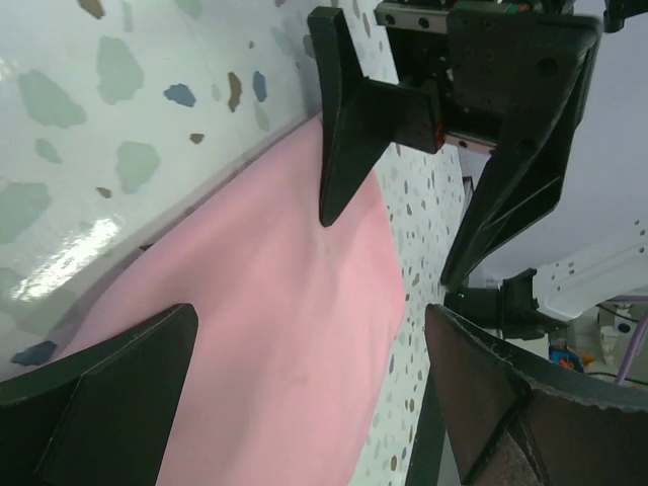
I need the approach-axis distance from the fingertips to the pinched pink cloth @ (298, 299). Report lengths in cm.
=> about 4.1 centimeters
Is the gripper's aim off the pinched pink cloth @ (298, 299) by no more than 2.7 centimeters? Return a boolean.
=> false
